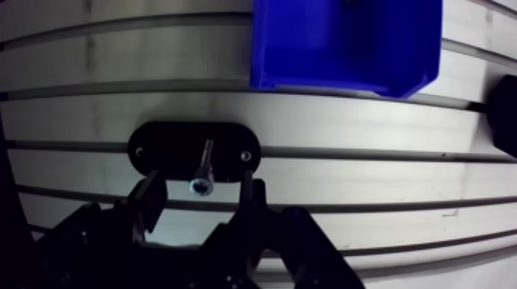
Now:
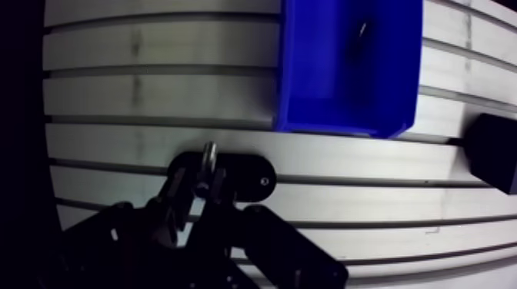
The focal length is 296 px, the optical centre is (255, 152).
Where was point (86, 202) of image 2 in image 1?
[47, 188]
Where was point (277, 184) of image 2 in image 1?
[261, 158]
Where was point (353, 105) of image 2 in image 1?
[354, 57]
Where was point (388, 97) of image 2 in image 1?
[400, 43]
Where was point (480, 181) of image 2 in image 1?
[505, 155]
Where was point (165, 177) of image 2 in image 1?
[126, 155]
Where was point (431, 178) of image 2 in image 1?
[450, 151]
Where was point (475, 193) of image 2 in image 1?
[499, 169]
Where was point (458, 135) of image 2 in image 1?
[480, 99]
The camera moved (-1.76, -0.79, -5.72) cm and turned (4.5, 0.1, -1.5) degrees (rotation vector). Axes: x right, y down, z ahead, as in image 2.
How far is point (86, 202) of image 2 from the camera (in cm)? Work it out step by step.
Same point in image 1: (47, 188)
Lens distortion: too large to triangulate
Depth ≈ 30.2 cm
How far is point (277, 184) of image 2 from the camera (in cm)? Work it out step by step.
Same point in image 1: (261, 158)
Lens distortion: small
With the camera's turn undone = (261, 158) rotated by (-4.5, -0.1, 1.5) degrees = (260, 181)
Parallax in x = 260 - 277 = -17 px
Pixels from centre = 260 - 255 = 5 px
Depth = (focal length × move right - pixels from centre × move ahead) / parallax = (296 × (-1.76) - 5 × (-5.72)) / (-17) = (-520.96 - (-28.6)) / (-17) = -492.36 / (-17) = 29.0 cm
